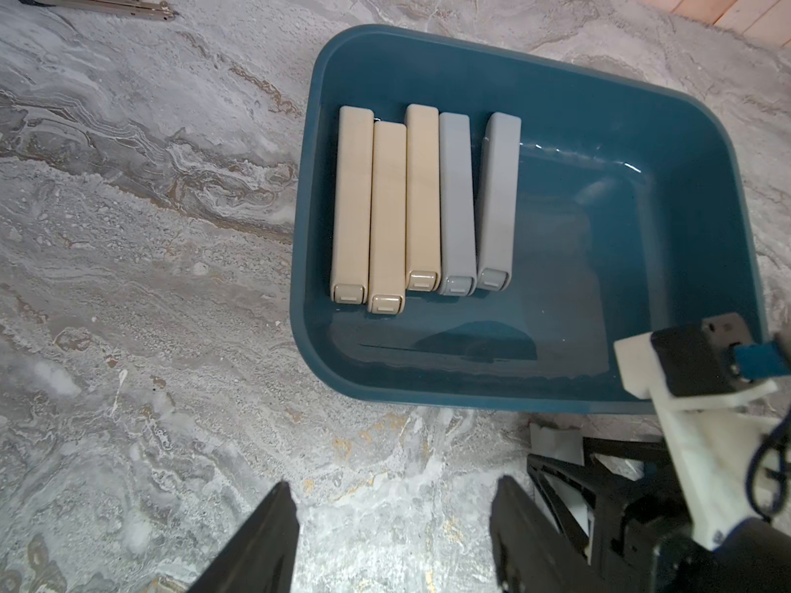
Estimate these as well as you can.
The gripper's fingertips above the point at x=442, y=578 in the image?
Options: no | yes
yes
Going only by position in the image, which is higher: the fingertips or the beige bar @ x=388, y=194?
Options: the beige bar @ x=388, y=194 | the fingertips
the beige bar @ x=388, y=194
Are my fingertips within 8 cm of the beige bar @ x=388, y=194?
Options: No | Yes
No
